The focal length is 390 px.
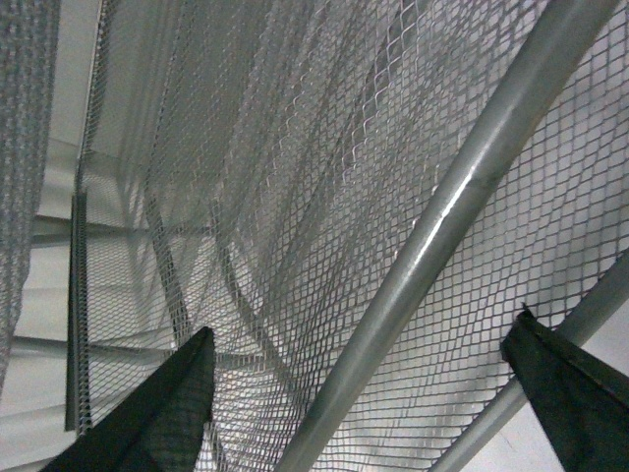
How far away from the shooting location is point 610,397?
0.229 ft

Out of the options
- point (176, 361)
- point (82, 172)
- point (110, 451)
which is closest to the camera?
point (110, 451)

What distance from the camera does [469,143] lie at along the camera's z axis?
8.0 centimetres

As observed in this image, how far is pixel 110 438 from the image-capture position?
6.4cm

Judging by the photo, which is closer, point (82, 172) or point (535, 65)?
point (535, 65)

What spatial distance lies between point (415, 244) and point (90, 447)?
7.0cm

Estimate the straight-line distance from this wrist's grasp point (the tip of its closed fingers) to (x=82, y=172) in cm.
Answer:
31.2

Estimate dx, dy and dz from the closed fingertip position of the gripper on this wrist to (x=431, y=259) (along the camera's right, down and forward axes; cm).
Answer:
(1.8, -1.8, -1.5)

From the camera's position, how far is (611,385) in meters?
0.07

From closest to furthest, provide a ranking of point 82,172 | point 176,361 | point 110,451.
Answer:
point 110,451 → point 176,361 → point 82,172

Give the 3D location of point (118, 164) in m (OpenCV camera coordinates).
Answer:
(-0.169, -0.065, 0.334)

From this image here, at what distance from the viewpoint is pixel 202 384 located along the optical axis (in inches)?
3.46

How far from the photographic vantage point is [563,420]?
82 mm

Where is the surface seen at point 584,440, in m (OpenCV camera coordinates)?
(0.053, 0.039, 0.077)

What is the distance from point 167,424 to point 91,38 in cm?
32.1

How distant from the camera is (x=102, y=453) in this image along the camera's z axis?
0.06 metres

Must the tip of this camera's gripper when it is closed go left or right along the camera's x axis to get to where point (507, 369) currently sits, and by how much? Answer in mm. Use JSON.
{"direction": "right", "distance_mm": 41}

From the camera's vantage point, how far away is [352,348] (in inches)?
3.74

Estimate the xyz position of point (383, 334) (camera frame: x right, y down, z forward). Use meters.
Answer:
(0.016, 0.022, 0.092)

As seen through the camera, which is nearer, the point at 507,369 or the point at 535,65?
the point at 535,65

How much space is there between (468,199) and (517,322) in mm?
34

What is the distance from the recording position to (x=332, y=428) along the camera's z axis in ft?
0.33

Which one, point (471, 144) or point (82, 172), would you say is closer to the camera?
point (471, 144)

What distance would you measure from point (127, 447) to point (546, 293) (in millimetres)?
94

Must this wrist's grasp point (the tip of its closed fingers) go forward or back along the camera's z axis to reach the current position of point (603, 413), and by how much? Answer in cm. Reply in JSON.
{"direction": "back", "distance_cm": 2.9}

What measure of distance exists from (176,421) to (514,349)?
0.08 meters
